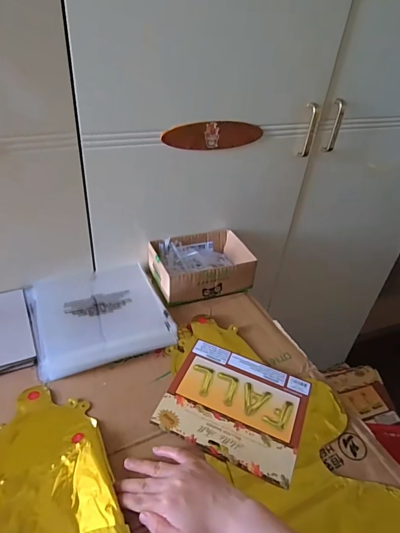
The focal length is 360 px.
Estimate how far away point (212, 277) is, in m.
0.704
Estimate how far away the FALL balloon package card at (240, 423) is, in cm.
52.1
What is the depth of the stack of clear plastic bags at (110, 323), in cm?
63.8
